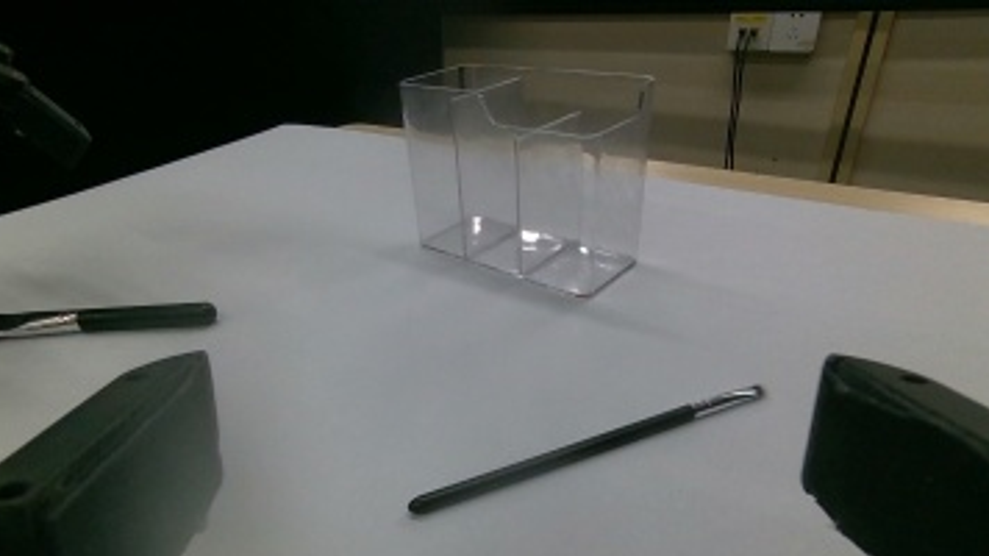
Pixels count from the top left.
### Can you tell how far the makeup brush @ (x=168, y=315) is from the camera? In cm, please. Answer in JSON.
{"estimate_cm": 32.0}

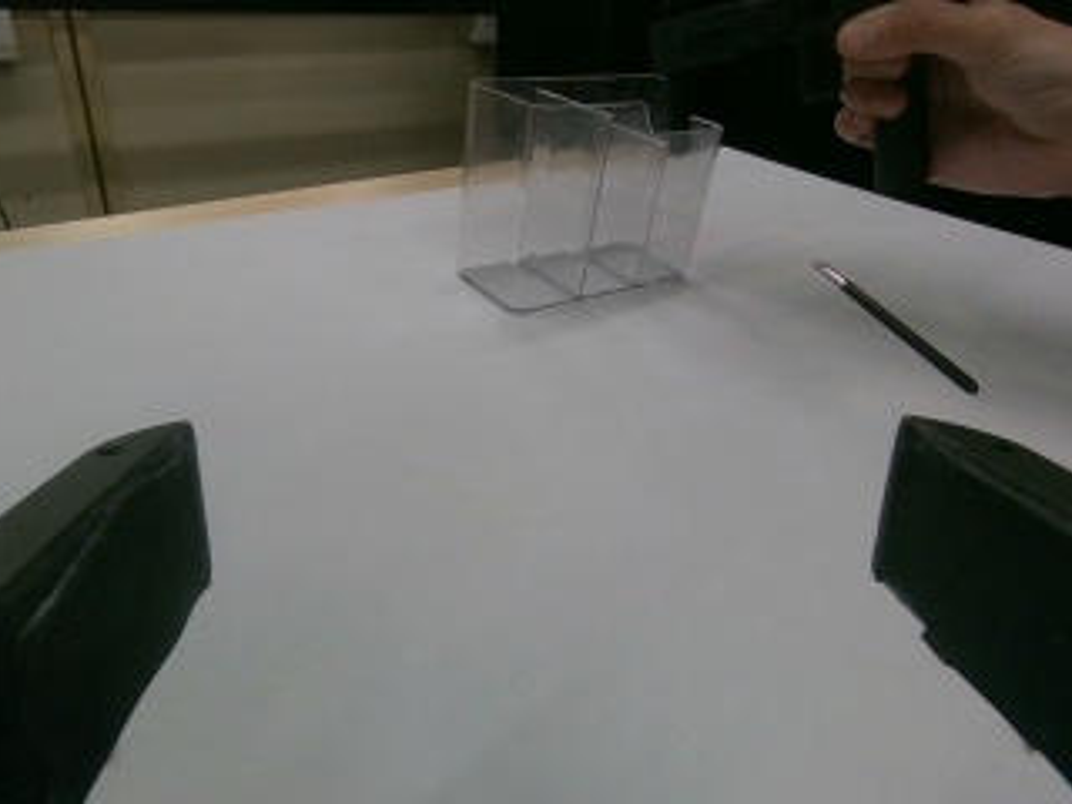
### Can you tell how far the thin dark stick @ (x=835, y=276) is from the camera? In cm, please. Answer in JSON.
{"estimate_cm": 43.7}

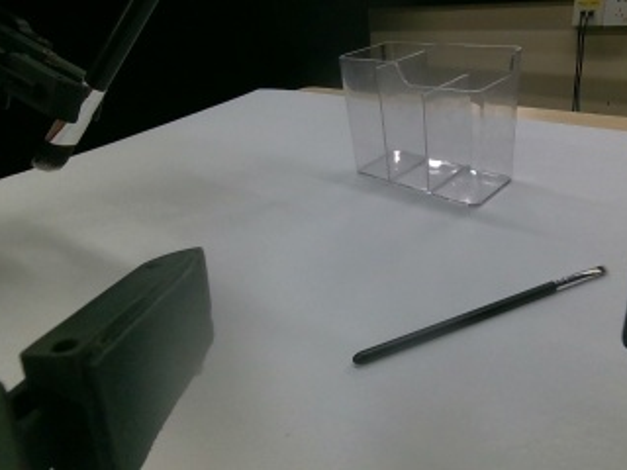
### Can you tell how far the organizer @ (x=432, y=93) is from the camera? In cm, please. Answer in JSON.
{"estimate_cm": 28.6}

